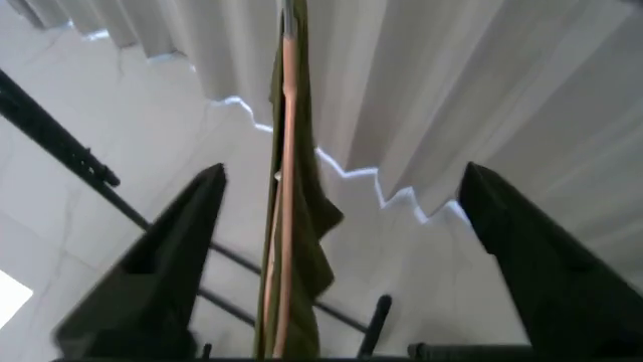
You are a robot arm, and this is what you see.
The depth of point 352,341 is 102.1 cm.
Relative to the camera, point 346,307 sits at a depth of 106.3 cm.
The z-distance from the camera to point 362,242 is 116.6 cm.
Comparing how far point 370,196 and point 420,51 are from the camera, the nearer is point 420,51.
